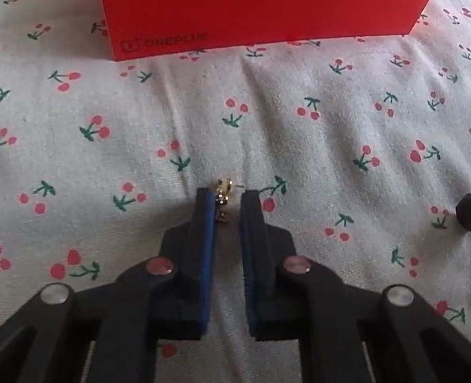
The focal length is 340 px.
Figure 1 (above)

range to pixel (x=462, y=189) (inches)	5
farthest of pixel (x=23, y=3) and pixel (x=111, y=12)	pixel (x=23, y=3)
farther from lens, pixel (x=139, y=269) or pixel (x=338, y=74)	pixel (x=338, y=74)
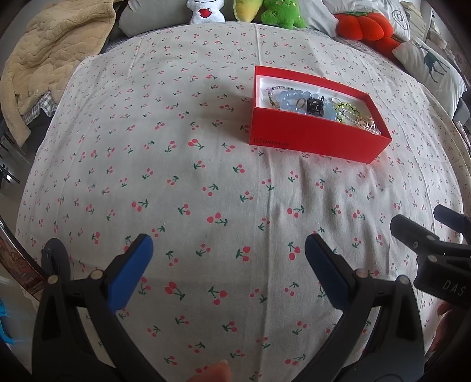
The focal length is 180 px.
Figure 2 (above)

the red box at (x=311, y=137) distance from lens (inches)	7
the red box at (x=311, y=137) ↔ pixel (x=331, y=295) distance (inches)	6
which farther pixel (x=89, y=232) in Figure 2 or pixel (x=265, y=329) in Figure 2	pixel (x=89, y=232) in Figure 2
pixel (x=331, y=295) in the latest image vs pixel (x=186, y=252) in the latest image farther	pixel (x=186, y=252) in the latest image
